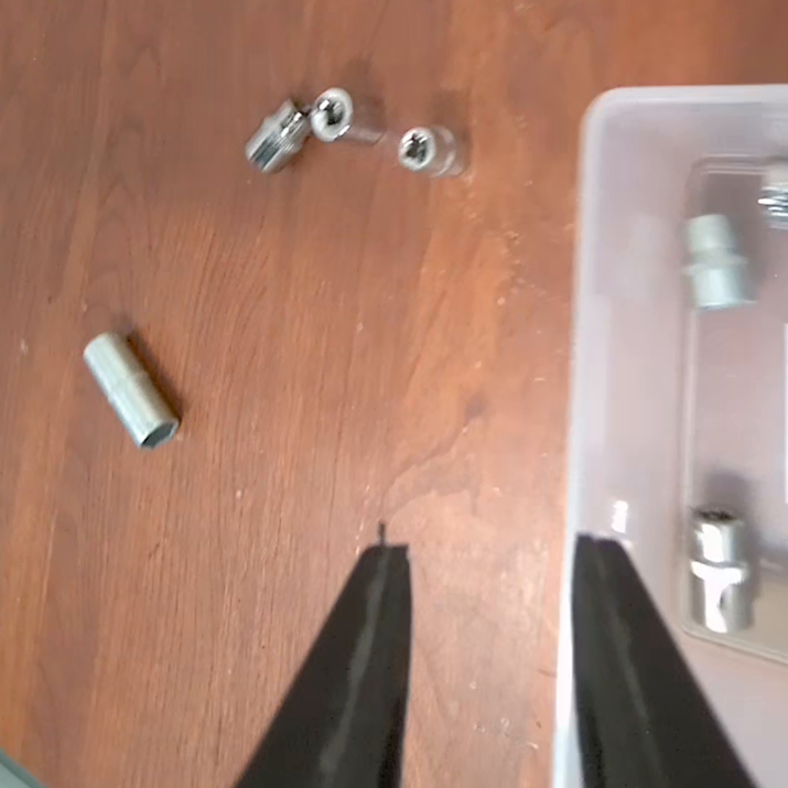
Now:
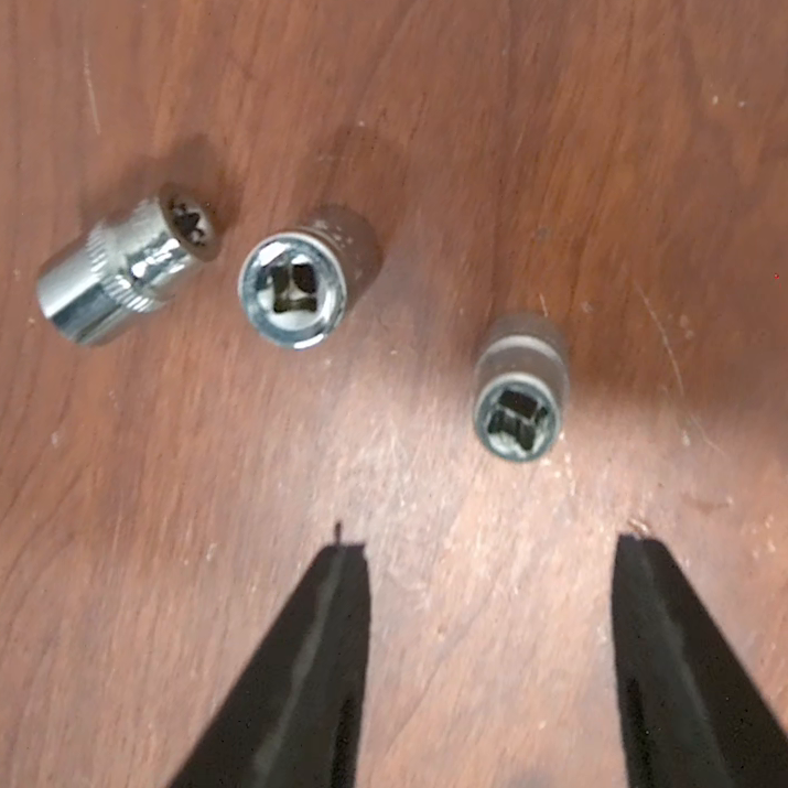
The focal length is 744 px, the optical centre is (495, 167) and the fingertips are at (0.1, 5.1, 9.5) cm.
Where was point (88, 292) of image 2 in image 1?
[263, 144]
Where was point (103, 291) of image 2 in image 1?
[269, 143]
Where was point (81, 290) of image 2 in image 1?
[260, 143]
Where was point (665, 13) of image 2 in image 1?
out of view
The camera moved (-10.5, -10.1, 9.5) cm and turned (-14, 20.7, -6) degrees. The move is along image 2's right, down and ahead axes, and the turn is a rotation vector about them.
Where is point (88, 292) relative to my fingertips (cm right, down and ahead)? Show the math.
Match in image 1: (263, 144)
Lens distortion: small
With the camera's turn undone = (263, 144) rotated by (14, -20.7, 6) degrees = (-93, -119)
Disparity in y = -119 - 292 = -411 px
Pixels from centre = -119 - 167 = -286 px
Depth = (focal length × move down - pixels from centre × move ahead) / disparity = (744 × (-10.1) - (-286) × 9.5) / (-411) = (-7514.4 - (-2717)) / (-411) = -4797.4 / (-411) = 11.7 cm
Right of the camera ≈ -6.4 cm
Down from the camera ≈ 1.8 cm
Offset = (right, down, depth) - fingertips = (-6.4, 1.8, 11.7) - (0.1, 5.1, 9.5) = (-6.5, -3.3, 2.2) cm
Between the fingers? no
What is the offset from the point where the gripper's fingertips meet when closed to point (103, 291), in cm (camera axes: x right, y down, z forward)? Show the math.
Match in image 1: (269, 143)
Lens distortion: small
With the camera's turn undone = (269, 143) rotated by (14, -20.7, 6) degrees = (-84, -119)
Disparity in y = -119 - 291 = -410 px
Pixels from centre = -119 - 167 = -286 px
Depth = (focal length × move down - pixels from centre × move ahead) / disparity = (744 × (-10.1) - (-286) × 9.5) / (-410) = (-7514.4 - (-2717)) / (-410) = -4797.4 / (-410) = 11.7 cm
Right of the camera ≈ -6.2 cm
Down from the camera ≈ 1.8 cm
Offset = (right, down, depth) - fingertips = (-6.2, 1.8, 11.7) - (0.1, 5.1, 9.5) = (-6.3, -3.3, 2.2) cm
Between the fingers? no
